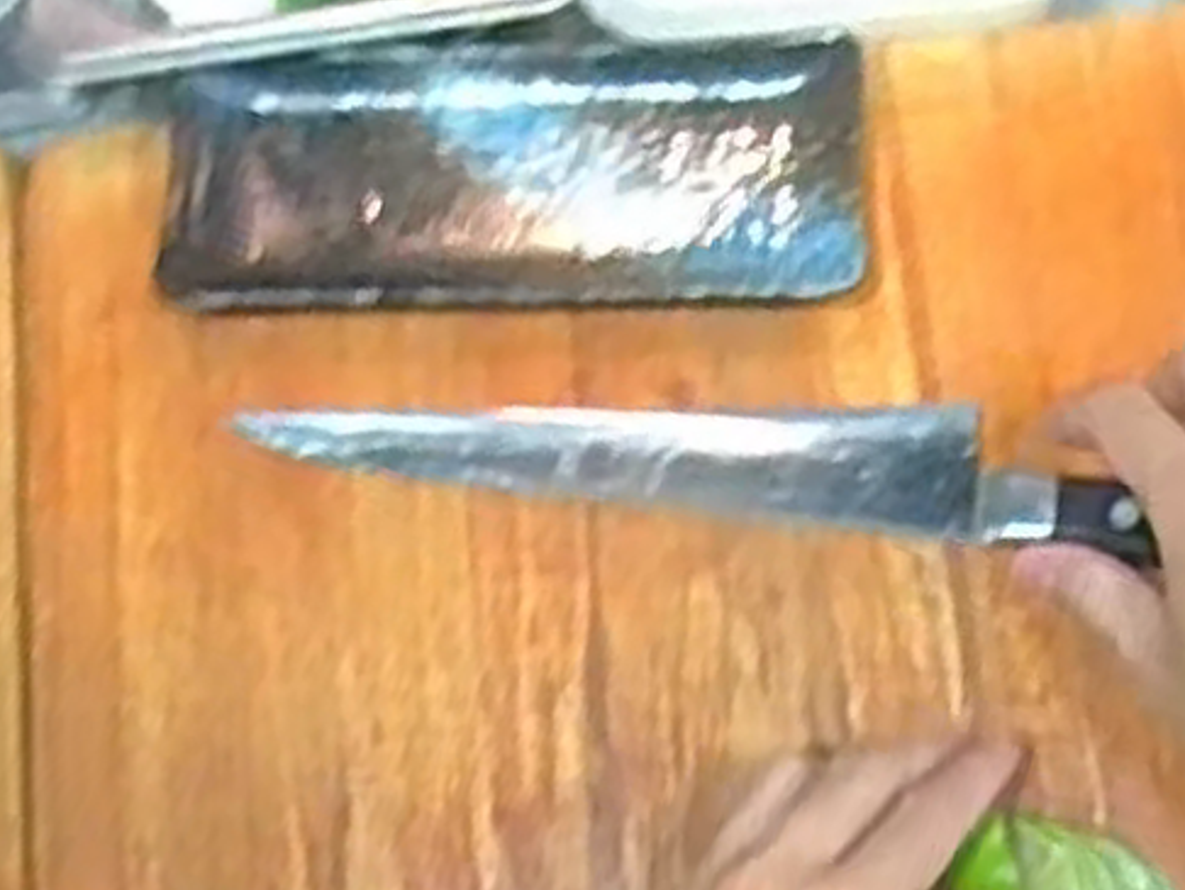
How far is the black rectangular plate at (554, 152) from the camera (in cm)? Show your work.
Edge pixels: (170, 174), (867, 165)
Physical size ≈ 22.1 cm
Apparent size = √((867 − 170)² + (174 − 165)²) = 697 px
Focal length ≈ 1780 px
Depth = focal length × physical size ÷ apparent size = 1780 × 22.1 ÷ 697 = 56.4 cm
